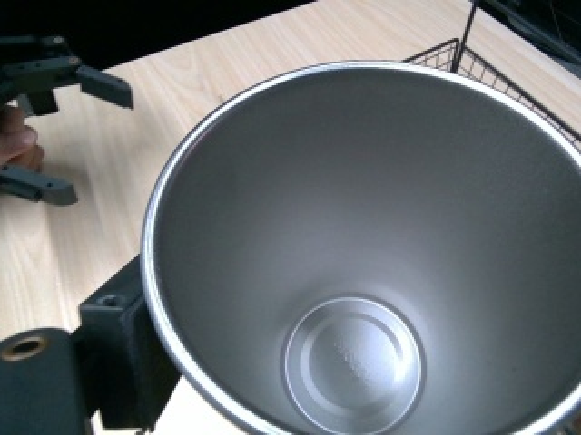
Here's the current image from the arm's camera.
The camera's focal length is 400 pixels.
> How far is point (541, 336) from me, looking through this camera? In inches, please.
2.9 in
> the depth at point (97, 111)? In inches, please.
16.6 in
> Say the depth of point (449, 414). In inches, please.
3.5 in
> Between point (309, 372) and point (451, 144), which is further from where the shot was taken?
point (309, 372)
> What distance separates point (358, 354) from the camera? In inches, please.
4.8 in
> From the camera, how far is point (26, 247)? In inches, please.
13.3 in
